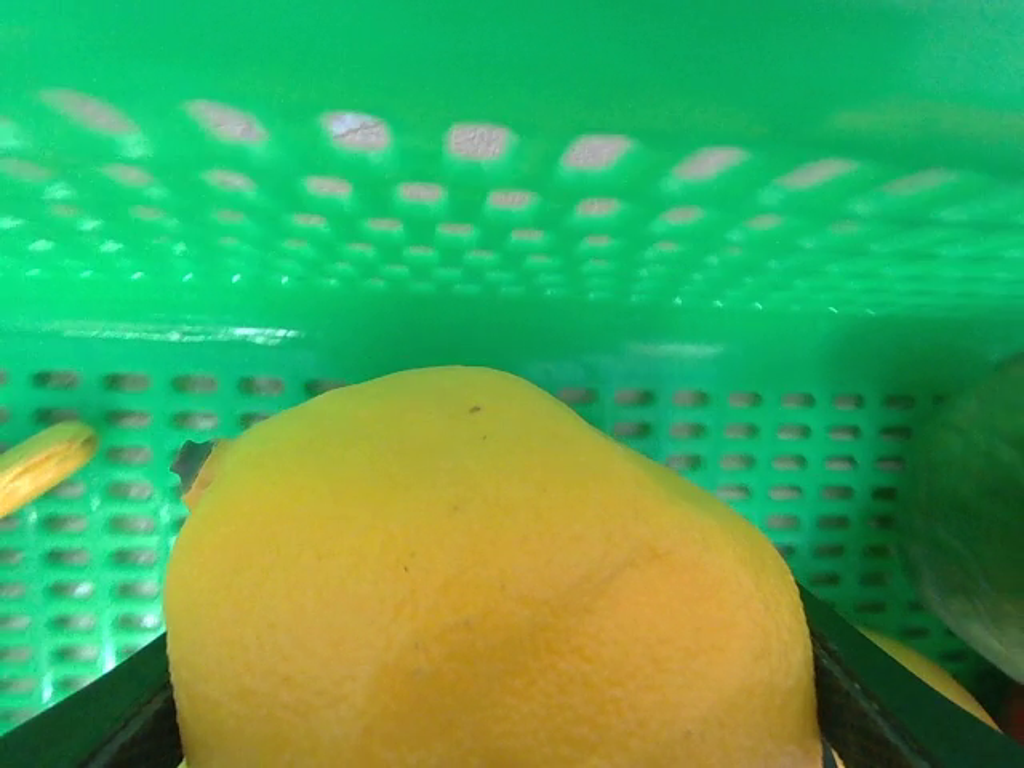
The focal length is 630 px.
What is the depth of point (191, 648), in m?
0.07
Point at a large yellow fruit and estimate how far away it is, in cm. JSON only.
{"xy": [428, 575], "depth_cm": 6.3}
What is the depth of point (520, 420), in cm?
7.6
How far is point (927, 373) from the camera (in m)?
0.13
